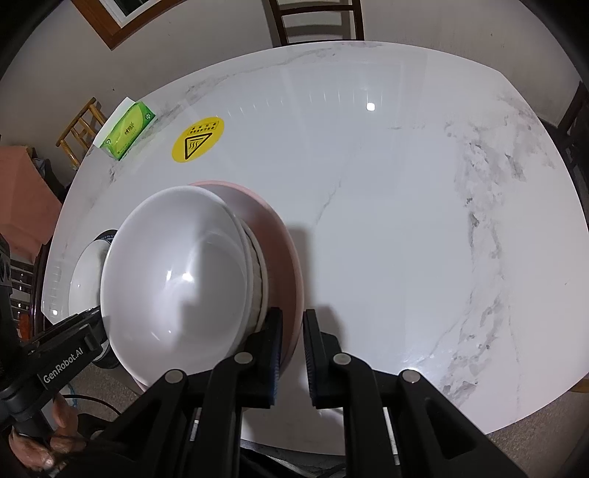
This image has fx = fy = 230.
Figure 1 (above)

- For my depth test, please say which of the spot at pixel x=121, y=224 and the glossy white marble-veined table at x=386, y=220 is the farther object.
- The spot at pixel x=121, y=224 sits farther back.
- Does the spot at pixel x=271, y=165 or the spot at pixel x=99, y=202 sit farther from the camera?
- The spot at pixel x=99, y=202.
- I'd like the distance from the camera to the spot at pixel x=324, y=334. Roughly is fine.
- Estimated at 4 inches.
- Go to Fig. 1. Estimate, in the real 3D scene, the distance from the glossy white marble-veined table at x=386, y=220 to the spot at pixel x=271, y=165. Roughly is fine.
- approx 6 inches
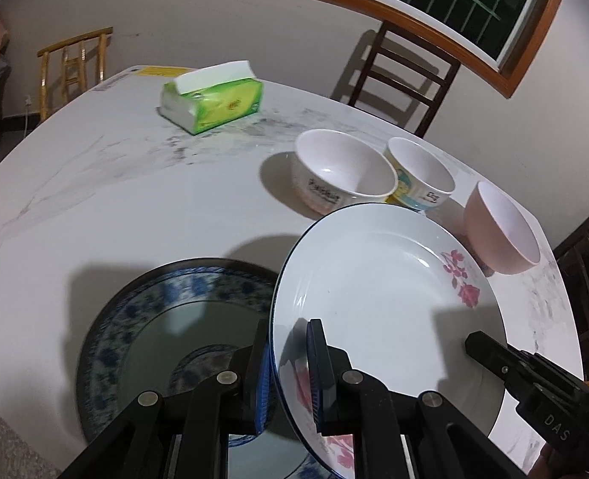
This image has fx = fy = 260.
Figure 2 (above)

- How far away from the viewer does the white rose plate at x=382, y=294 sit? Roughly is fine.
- Around 6 inches.
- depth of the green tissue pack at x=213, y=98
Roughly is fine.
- Roughly 12 inches.
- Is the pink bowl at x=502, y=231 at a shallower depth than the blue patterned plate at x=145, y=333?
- No.
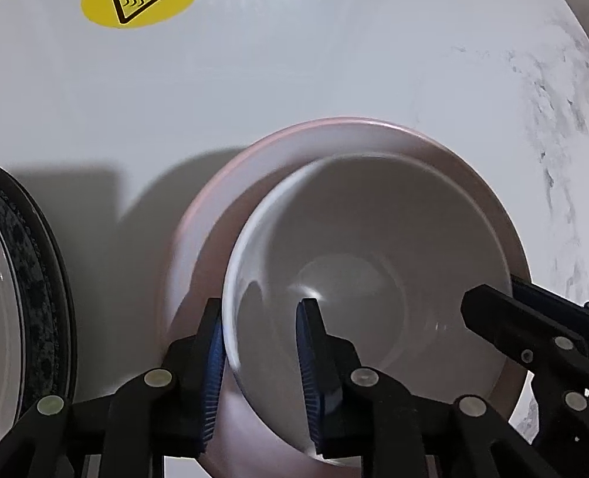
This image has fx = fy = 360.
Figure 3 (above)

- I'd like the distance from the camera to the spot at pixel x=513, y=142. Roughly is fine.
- Looks like 11 inches.
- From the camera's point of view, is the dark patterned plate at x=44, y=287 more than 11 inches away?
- No.
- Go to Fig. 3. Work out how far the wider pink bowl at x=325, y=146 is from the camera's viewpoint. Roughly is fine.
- Estimated at 5 inches.
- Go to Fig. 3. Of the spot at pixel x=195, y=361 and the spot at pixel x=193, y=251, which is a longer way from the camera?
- I'd go with the spot at pixel x=193, y=251.
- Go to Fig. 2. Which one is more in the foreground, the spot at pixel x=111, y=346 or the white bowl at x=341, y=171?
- The spot at pixel x=111, y=346 is nearer the lens.
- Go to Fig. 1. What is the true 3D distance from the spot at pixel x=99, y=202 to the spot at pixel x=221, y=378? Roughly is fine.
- Roughly 19 inches in a straight line.
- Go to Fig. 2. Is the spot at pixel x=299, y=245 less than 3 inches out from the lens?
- No.
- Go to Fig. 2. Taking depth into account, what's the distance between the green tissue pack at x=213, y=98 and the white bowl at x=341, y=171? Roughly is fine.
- Looks like 8 inches.
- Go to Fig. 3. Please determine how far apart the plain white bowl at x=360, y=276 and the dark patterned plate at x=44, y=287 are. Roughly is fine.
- approx 6 inches
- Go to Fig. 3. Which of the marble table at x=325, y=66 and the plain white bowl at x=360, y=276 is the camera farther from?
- The marble table is further away.
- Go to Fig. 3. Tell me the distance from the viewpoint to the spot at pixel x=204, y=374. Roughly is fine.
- About 3 inches.
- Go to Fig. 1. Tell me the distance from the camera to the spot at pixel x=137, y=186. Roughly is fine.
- About 12 inches.
